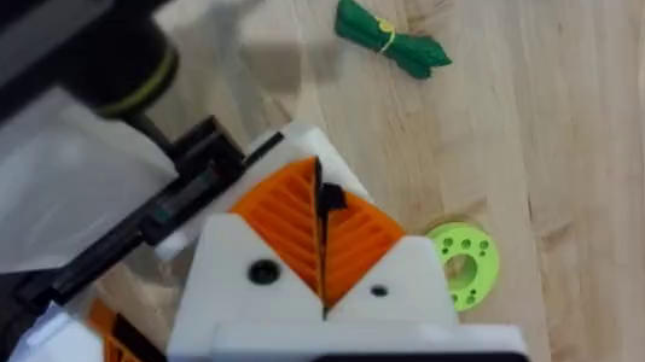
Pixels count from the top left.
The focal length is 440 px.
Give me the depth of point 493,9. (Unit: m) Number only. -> 0.386
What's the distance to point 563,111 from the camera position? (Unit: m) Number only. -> 0.429
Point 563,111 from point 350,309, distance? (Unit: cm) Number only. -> 38.6
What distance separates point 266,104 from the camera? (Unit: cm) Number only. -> 36.1
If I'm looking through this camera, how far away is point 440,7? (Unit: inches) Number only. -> 14.7
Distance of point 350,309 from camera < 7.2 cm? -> No
